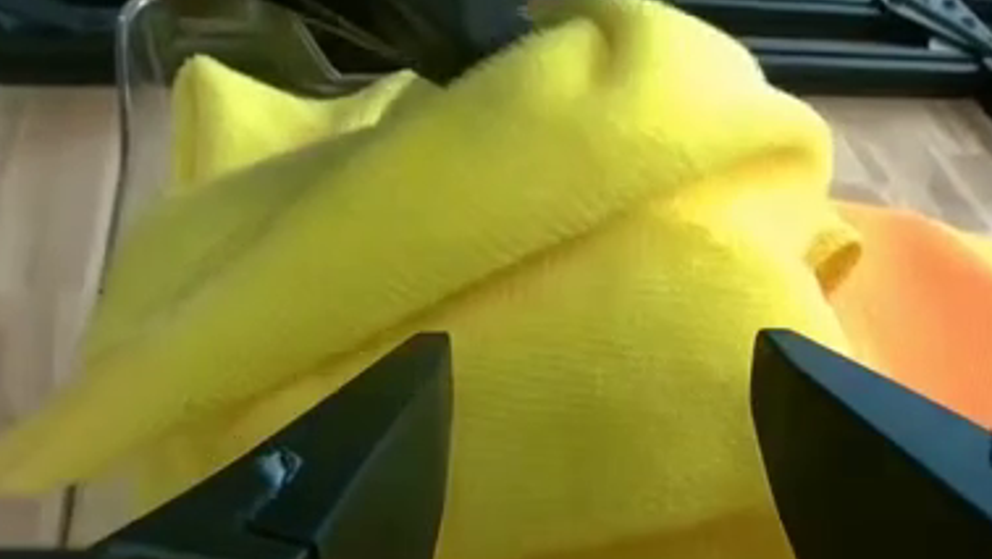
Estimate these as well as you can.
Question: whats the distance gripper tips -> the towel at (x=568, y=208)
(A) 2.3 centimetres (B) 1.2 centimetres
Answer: (A) 2.3 centimetres

